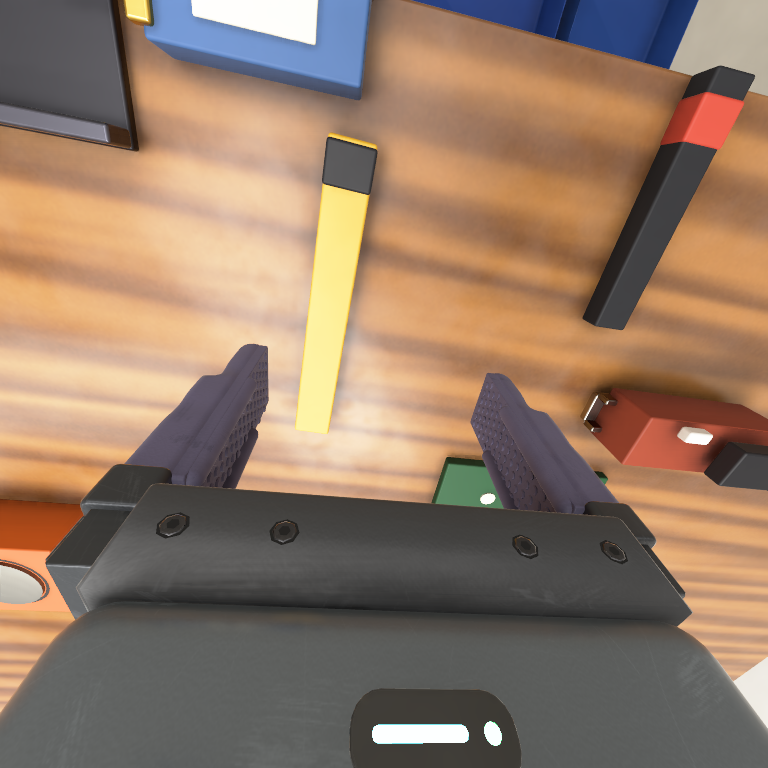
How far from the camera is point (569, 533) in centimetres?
6.7

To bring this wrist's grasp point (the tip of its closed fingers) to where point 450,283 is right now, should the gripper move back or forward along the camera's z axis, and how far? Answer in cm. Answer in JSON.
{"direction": "forward", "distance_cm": 11.4}

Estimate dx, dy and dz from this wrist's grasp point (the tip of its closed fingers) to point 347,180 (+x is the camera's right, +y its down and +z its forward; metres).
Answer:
(-0.019, -0.127, 0.057)

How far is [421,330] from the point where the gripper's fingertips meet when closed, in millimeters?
144

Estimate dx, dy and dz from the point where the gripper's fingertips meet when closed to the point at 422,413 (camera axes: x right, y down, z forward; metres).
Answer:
(0.040, 0.027, 0.172)

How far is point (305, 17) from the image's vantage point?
0.555 feet

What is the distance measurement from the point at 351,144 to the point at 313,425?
0.208 meters

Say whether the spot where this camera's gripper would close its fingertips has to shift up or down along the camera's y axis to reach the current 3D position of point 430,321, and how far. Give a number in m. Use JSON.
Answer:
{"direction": "up", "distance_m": 0.053}

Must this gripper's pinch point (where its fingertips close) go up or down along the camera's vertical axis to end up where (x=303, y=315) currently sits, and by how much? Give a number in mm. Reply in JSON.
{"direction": "up", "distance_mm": 56}

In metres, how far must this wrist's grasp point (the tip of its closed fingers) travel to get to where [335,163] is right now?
0.147

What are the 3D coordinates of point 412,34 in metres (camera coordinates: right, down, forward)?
(0.017, -0.203, 0.198)

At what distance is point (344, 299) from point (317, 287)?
0.068 feet

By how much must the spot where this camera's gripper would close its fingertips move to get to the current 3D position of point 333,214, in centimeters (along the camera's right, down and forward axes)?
(-3.0, -11.1, 6.7)

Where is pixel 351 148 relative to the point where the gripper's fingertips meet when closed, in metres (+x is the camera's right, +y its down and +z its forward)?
(-0.016, -0.142, 0.049)

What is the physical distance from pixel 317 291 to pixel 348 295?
0.022 metres

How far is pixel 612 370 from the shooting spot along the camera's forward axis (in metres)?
0.314

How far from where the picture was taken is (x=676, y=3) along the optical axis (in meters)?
0.791

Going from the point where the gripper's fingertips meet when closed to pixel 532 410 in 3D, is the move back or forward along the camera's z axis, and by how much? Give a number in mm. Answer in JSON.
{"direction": "back", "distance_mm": 28}

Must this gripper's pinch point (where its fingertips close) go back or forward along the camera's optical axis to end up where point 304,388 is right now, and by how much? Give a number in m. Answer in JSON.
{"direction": "forward", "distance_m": 0.127}

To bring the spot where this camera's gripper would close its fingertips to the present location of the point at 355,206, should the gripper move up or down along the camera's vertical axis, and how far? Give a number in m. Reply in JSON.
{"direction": "up", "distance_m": 0.116}
